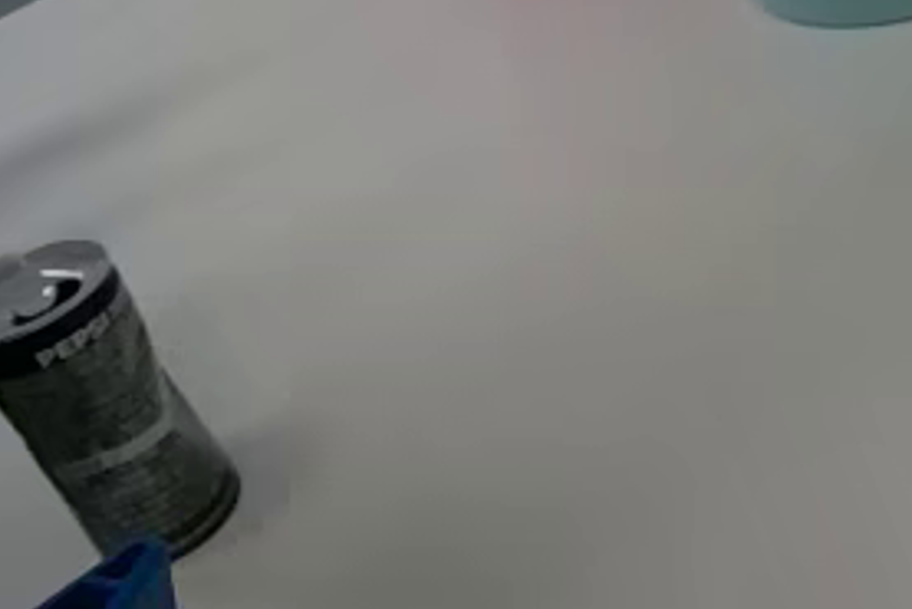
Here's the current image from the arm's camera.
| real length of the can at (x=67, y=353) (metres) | 0.112 |
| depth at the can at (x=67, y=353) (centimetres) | 38.4 |
